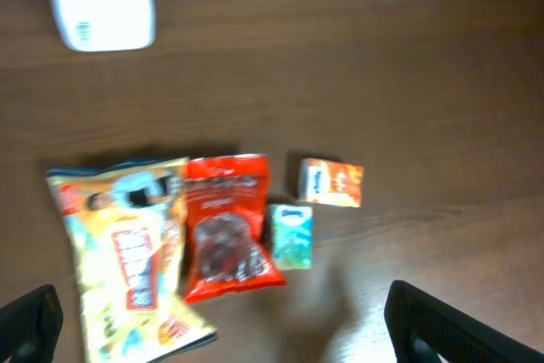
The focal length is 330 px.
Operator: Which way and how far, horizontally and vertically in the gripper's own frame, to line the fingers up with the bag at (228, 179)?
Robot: right by 0.3 cm / down by 8.3 cm
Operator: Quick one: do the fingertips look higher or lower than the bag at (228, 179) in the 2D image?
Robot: lower
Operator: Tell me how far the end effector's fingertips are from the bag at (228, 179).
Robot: 27.2 cm
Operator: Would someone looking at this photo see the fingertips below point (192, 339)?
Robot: no
